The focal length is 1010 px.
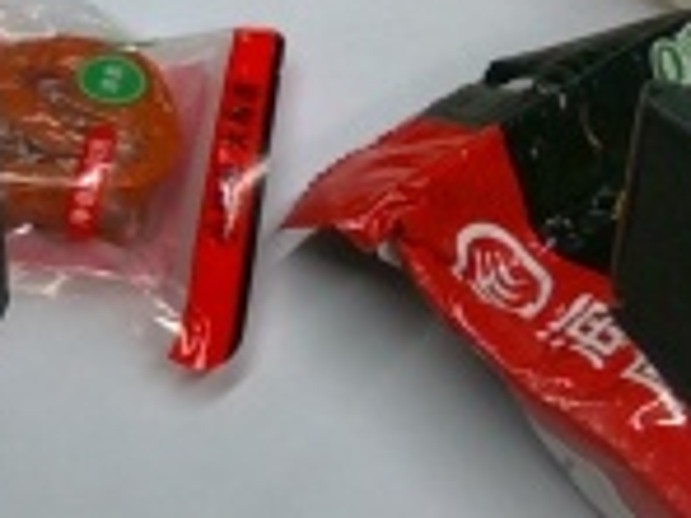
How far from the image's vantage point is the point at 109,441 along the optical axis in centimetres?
21.4

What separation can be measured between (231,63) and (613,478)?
0.143 meters

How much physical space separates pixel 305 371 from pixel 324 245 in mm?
37

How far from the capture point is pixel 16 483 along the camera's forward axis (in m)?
0.204

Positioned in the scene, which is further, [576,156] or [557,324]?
[576,156]

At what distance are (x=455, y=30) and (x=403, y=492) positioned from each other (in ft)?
0.514

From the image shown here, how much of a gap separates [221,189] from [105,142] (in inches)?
1.20

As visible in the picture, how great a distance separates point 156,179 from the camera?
0.240 metres

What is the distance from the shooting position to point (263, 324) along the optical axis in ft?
0.786

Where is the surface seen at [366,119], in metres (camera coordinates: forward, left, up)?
(0.287, -0.005, 0.040)

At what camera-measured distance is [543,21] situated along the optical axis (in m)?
0.329

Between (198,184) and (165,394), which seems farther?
(198,184)

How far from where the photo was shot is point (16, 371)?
21.9 cm

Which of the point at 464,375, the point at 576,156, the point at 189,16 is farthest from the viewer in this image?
the point at 189,16

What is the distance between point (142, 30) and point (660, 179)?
0.721 ft

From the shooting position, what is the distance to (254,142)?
0.847 feet

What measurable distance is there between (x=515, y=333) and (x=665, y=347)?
121 mm

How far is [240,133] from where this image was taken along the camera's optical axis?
10.16 inches

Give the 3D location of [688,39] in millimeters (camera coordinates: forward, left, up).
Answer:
(287, -94, 61)

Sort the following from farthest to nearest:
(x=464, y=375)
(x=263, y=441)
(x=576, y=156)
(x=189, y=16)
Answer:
1. (x=189, y=16)
2. (x=576, y=156)
3. (x=464, y=375)
4. (x=263, y=441)

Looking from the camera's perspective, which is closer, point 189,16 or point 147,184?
point 147,184

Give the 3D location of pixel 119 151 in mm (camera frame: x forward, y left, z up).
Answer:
(236, 54, 26)

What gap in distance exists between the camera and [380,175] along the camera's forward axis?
23.5 cm
